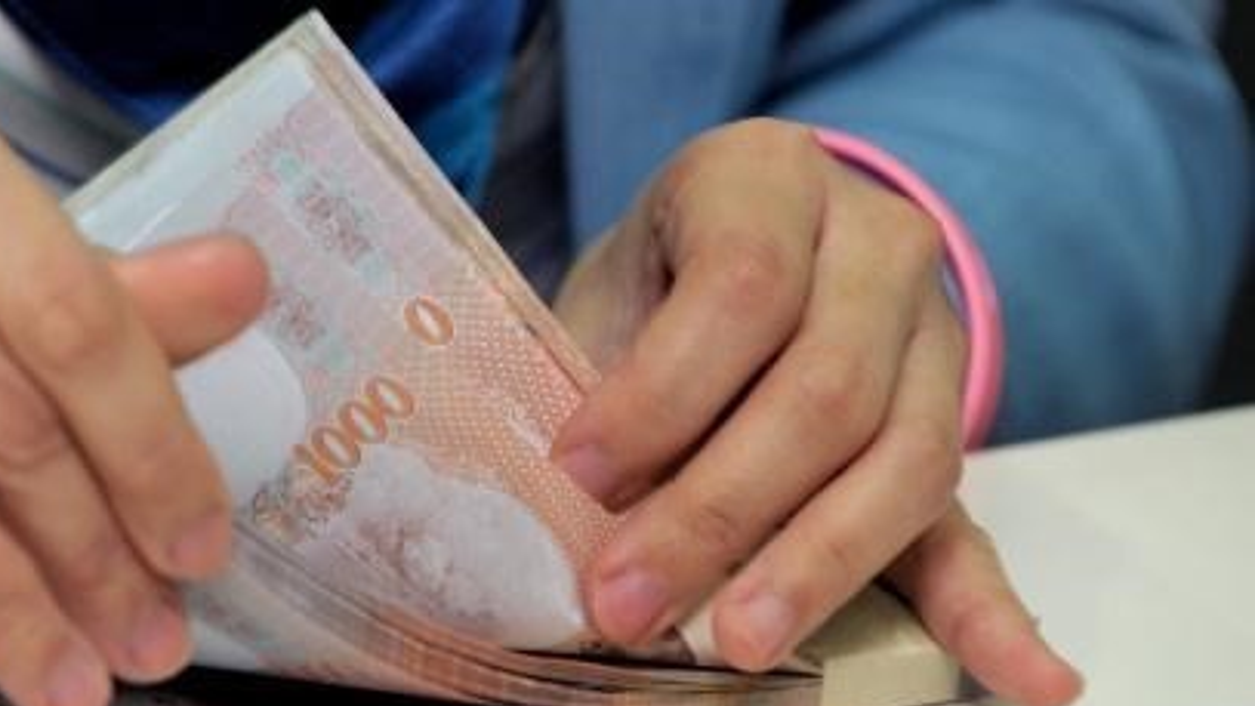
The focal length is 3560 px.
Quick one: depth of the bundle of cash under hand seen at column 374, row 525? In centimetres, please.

56.7 centimetres

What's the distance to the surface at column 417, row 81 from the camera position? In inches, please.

32.1 inches

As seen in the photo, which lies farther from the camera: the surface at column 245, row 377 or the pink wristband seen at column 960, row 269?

the pink wristband seen at column 960, row 269

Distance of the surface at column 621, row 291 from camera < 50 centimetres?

no

